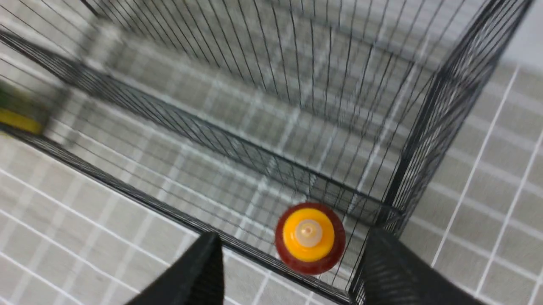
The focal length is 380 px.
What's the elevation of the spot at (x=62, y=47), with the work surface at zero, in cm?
0.0 cm

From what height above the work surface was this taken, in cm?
40.5 cm

